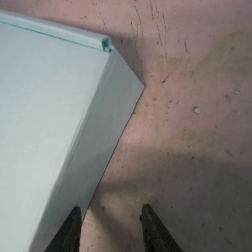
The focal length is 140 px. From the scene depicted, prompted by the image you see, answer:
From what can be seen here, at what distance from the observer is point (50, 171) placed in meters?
0.072

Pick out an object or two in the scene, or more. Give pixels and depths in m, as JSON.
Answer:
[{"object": "box", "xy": [17, 122], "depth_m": 0.080}]

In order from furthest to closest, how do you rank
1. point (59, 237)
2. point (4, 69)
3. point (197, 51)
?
1. point (197, 51)
2. point (4, 69)
3. point (59, 237)

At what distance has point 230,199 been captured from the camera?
0.093m

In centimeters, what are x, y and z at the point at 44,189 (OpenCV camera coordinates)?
(-4.4, 3.2, 7.0)

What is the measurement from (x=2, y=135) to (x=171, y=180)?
11.2 centimetres

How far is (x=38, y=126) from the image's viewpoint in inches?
3.05

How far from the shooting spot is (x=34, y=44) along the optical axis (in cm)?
8.6

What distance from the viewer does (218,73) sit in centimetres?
10.5

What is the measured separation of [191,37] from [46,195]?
13.5 centimetres

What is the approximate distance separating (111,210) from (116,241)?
0.020 metres

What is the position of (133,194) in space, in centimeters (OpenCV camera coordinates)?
(0.5, 4.5, 10.1)

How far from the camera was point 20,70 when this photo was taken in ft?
0.280

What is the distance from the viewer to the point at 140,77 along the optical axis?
0.369 ft

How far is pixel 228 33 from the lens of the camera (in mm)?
108

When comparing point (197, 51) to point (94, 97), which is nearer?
point (94, 97)

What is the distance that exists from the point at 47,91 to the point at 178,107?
87 millimetres

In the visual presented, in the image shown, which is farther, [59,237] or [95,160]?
[95,160]
